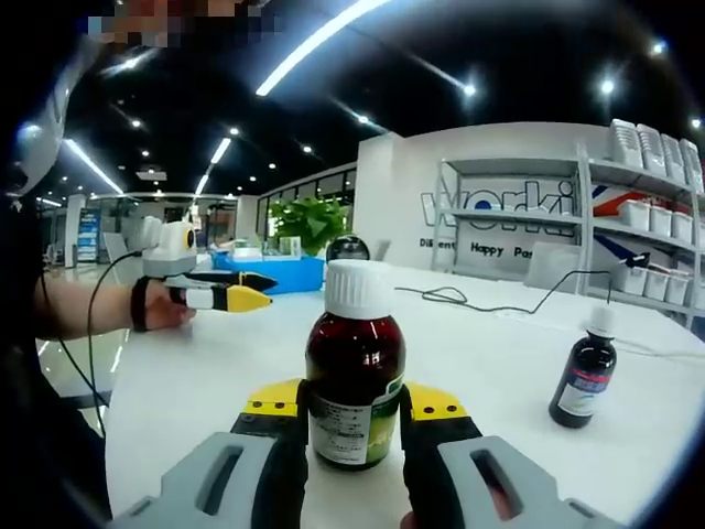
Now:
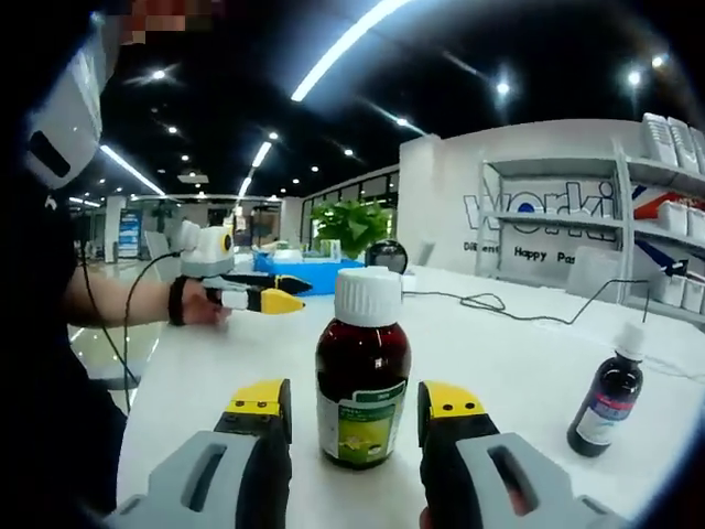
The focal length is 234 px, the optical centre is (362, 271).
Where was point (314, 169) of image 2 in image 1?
[271, 166]
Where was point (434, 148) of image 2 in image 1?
[393, 146]
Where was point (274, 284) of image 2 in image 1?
[239, 281]
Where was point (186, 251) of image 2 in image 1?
[149, 249]
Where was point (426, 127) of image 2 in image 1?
[388, 125]
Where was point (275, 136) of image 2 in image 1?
[236, 131]
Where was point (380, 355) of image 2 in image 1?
[376, 349]
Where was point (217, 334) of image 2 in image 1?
[182, 337]
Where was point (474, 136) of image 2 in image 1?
[434, 135]
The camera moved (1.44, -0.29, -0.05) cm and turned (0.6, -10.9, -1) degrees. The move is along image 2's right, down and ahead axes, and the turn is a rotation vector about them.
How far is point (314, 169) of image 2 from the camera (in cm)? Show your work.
In image 1: (271, 166)
Lens distortion: too large to triangulate
Depth by eye ≈ 512.8 cm
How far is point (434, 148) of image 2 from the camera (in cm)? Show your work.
In image 1: (393, 146)
Lens distortion: too large to triangulate
Depth by eye ≈ 275.9 cm
